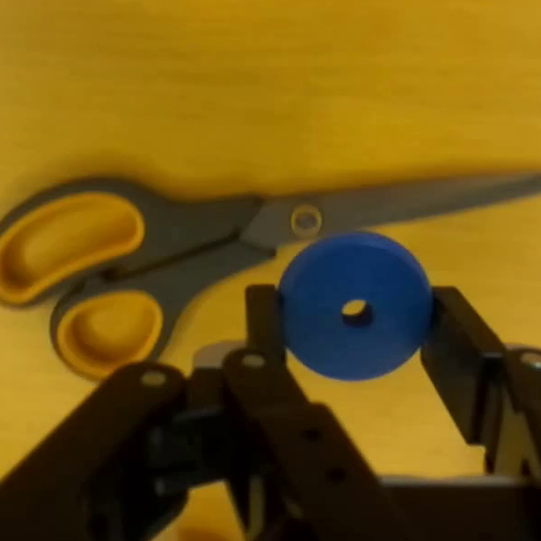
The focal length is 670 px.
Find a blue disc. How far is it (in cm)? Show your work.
Position in the image: (353, 337)
Opposite edges: (349, 233), (363, 379)
Size in the image = sqrt((363 - 349)^2 + (379 - 233)^2) = 147 px
Real size ≈ 3.7 cm
Distance from the camera = focal length * real size / size in the image = 670 * 3.7 / 147 = 16.9 cm
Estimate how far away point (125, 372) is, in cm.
11.9
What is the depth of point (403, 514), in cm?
8.5
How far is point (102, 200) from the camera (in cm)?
22.9
